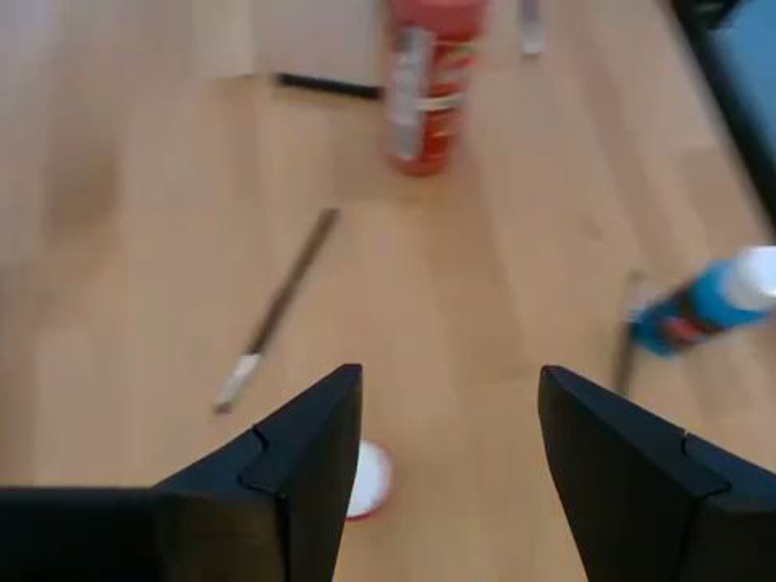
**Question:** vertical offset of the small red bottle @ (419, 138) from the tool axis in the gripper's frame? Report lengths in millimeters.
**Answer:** up: 37 mm

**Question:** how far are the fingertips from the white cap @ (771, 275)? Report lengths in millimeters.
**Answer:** 197 mm

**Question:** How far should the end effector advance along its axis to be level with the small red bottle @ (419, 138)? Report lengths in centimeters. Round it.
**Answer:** 23 cm

